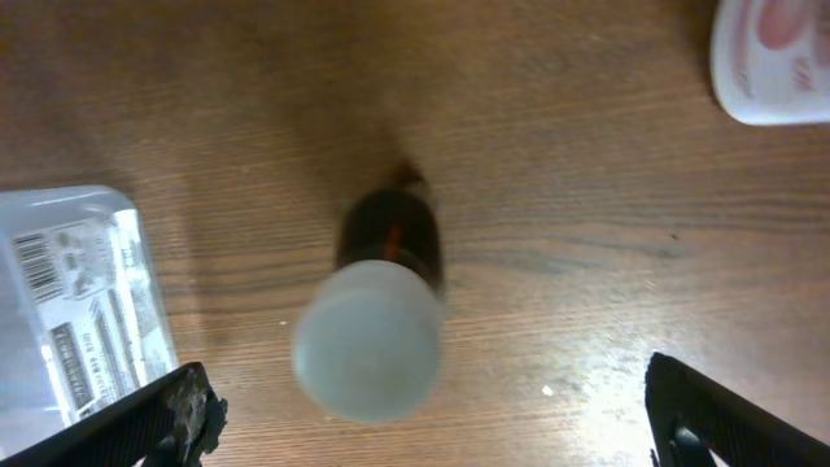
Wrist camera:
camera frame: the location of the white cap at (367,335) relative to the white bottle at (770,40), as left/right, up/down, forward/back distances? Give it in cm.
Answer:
left: 12.7 cm, then down: 8.3 cm, then back: 5.6 cm
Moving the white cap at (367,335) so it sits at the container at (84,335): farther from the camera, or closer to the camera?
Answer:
farther
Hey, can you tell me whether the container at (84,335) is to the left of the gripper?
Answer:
yes
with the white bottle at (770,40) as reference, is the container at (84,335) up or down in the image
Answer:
down
